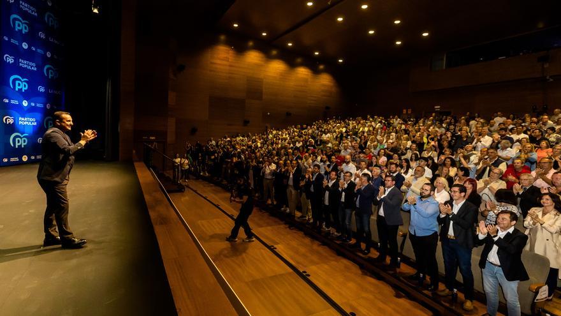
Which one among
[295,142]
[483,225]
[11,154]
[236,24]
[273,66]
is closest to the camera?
[483,225]

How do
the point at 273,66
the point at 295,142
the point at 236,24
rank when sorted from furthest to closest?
the point at 273,66
the point at 236,24
the point at 295,142

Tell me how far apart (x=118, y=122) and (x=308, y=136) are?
7.27 metres

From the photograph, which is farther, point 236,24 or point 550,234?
point 236,24

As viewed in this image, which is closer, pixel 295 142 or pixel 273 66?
pixel 295 142

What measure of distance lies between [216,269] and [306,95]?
17.3 metres

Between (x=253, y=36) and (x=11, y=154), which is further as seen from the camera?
(x=253, y=36)

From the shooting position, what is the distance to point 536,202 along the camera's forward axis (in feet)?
12.1

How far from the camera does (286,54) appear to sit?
701 inches

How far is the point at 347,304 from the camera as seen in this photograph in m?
3.79

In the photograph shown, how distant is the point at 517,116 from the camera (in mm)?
12141

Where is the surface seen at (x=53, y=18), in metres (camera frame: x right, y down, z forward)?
(-6.25, -3.84, 7.87)

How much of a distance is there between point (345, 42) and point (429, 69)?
187 inches

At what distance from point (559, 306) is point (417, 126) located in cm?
678

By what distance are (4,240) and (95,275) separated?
129 cm

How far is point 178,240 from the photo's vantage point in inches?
132

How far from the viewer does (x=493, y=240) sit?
2.99m

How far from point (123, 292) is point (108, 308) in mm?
175

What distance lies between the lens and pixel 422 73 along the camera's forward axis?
15562 millimetres

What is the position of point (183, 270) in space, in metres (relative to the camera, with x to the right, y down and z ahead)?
(-0.95, 1.10, 2.80)

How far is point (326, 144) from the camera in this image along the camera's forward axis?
35.5ft

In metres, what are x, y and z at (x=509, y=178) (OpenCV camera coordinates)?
(3.31, 0.30, 4.14)

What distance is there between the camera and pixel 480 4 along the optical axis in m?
9.78
